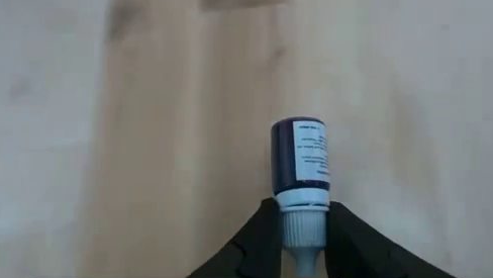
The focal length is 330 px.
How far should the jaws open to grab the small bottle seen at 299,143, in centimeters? 1.6 centimeters, roughly.
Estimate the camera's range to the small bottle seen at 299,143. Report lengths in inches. The small bottle seen at 299,143 sits about 4.0 inches away.
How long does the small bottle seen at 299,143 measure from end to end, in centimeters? It's 4.8 centimeters long.
